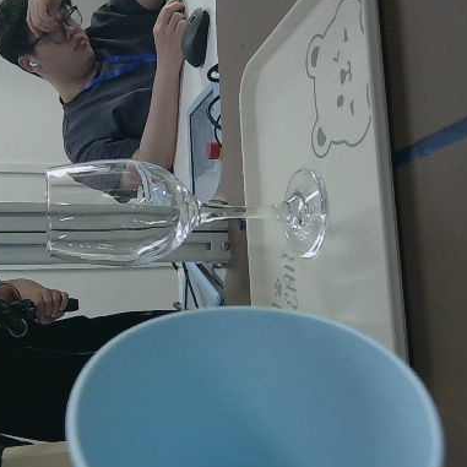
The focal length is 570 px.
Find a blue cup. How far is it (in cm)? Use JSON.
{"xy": [251, 414], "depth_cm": 17.8}
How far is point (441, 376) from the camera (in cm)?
29.9
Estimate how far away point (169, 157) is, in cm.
131.0
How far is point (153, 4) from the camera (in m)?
1.377
